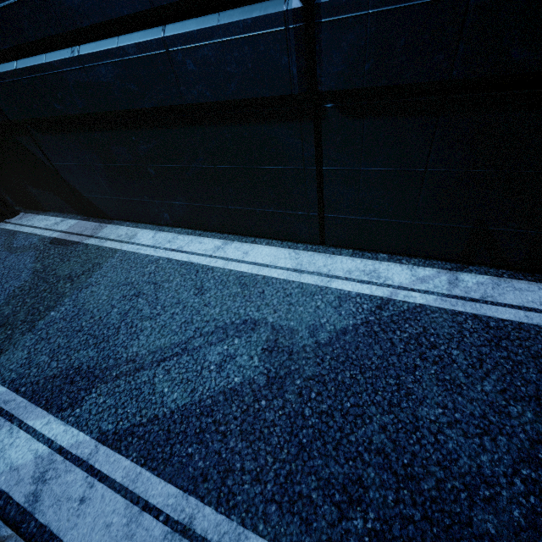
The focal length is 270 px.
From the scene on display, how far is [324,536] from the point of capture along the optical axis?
7.14 ft

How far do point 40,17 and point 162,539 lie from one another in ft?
19.8

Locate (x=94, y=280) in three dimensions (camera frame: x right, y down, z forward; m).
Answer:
(-3.28, 0.18, 5.04)

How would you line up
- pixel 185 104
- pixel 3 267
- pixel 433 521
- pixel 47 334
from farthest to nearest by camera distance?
pixel 3 267, pixel 47 334, pixel 185 104, pixel 433 521

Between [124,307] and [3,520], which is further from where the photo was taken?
[124,307]

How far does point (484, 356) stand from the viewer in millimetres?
2955

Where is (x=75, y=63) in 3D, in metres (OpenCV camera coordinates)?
(-2.71, -2.87, 3.76)

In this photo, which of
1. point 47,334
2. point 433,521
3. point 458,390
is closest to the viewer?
point 433,521

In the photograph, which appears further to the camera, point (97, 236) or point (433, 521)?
point (97, 236)

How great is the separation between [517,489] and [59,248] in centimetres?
810

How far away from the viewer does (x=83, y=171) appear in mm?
5719

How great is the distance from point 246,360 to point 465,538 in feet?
7.86

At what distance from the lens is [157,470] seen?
2.69 meters

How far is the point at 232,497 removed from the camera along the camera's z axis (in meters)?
2.45

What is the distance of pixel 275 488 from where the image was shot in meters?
2.45

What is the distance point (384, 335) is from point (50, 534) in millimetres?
3876

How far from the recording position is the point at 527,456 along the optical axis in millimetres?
2318

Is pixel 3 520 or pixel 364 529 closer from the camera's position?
pixel 364 529

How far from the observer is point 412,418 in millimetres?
2654

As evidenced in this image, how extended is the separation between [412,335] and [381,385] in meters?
0.76

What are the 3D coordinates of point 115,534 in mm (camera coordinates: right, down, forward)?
(-1373, 2331, 2395)

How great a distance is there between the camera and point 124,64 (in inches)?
138

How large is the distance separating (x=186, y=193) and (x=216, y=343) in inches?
114
